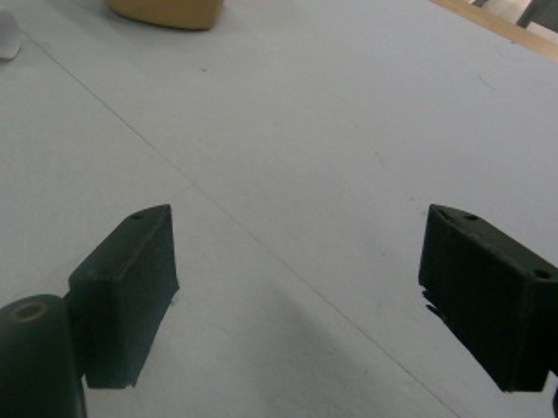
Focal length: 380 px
The direct distance between the surface at x=347, y=40 and the surface at x=220, y=141 works out to 6 inches.
The distance from the surface at x=391, y=96 to the surface at x=49, y=42 is 8 inches.
The surface at x=391, y=96 lies at roughly 9 inches from the camera.
In this image, the depth of the surface at x=279, y=147 is roughly 8 inches.
The surface at x=81, y=18 lies at roughly 9 inches from the camera.
The surface at x=133, y=303 sits 3 inches from the camera.
